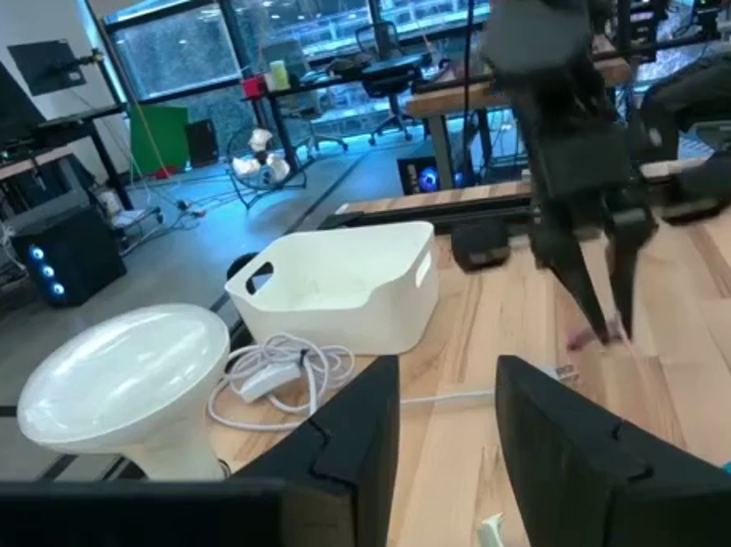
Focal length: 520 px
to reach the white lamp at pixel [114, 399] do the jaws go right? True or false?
False.
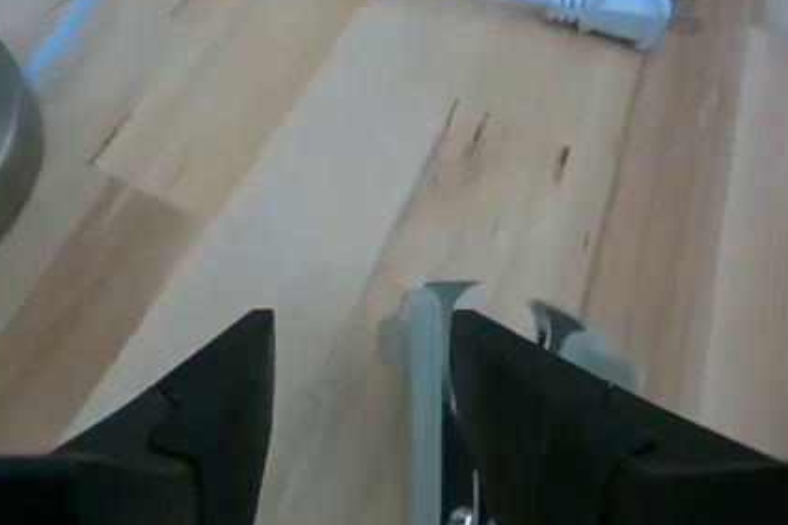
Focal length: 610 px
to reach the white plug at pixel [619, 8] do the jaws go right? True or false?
True.
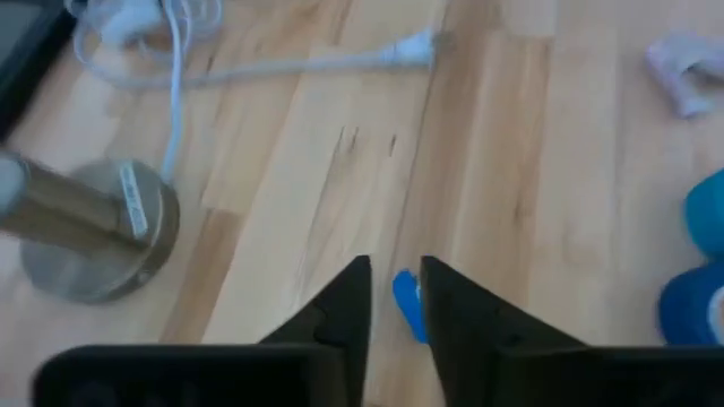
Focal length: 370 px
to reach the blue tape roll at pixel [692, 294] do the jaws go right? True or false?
True.
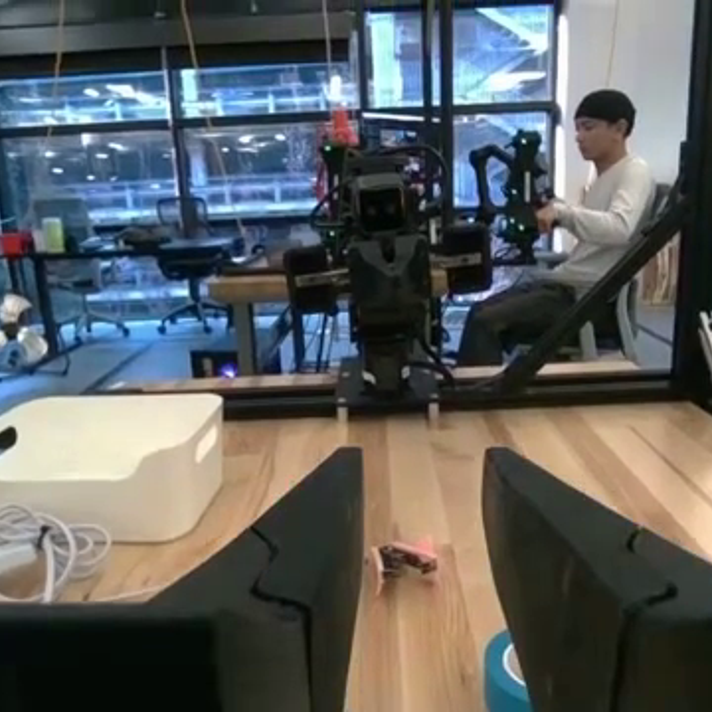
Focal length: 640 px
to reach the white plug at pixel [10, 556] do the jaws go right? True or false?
False.
